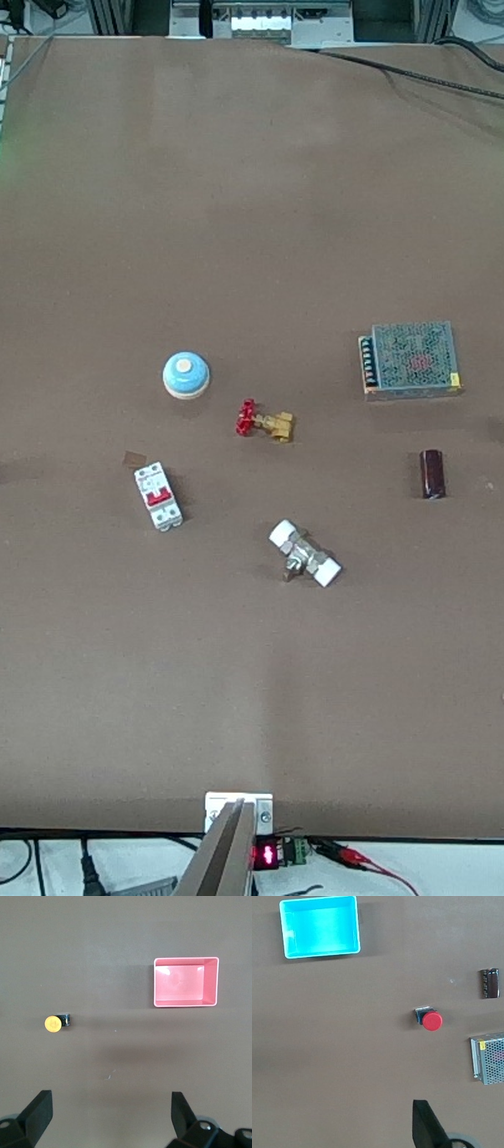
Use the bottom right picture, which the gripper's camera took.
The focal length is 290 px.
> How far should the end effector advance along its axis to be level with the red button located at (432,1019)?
39 cm.
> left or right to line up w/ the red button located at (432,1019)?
Right.
